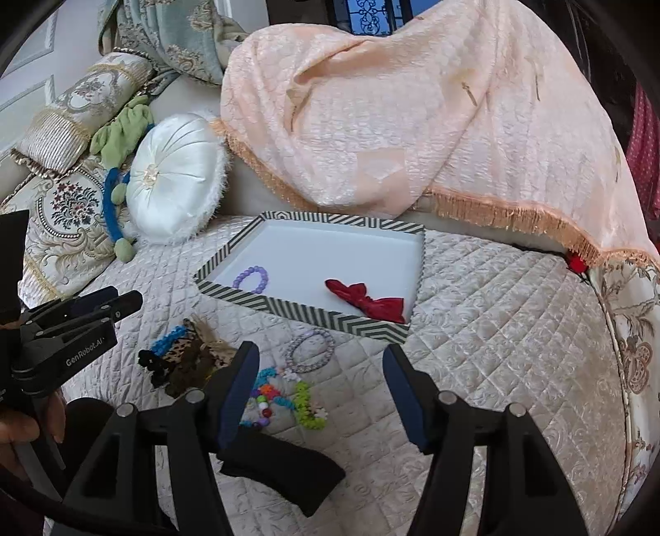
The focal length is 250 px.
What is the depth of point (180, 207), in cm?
51.1
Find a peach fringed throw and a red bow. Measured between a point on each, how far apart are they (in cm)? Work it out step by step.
Peach fringed throw: at (392, 123), depth ≈ 38.5 cm
Red bow: at (366, 300), depth ≈ 30.9 cm
Offset across the image ≈ 32.4 cm
Depth offset = 38.5 - 30.9 = 7.6 cm
Straight-line distance = sqrt(offset across the image^2 + depth offset^2) = sqrt(32.4^2 + 7.6^2) = 33.3 cm
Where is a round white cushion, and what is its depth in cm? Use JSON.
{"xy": [175, 185], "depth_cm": 49.6}
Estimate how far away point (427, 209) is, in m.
0.43
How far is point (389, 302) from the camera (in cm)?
29.7
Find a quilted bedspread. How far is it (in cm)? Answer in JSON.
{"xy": [495, 330], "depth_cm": 26.3}
